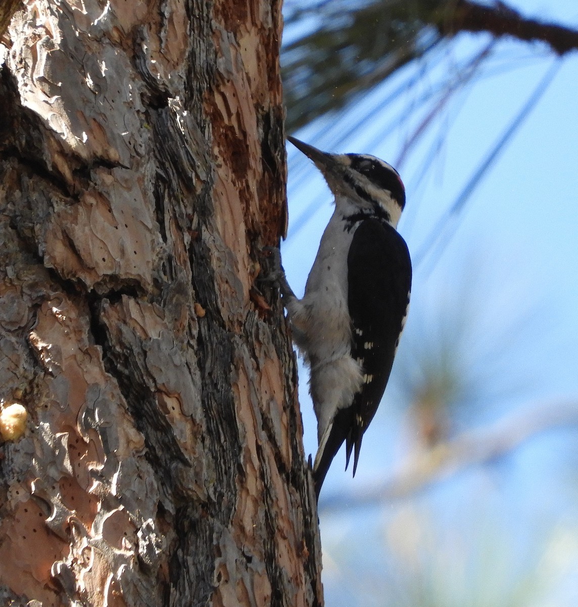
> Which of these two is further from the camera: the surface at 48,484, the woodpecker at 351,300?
the woodpecker at 351,300
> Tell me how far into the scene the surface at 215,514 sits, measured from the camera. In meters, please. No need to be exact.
0.44 m
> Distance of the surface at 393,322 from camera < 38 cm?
no
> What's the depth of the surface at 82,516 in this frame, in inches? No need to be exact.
16 in
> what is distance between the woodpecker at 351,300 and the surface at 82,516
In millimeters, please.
269 mm
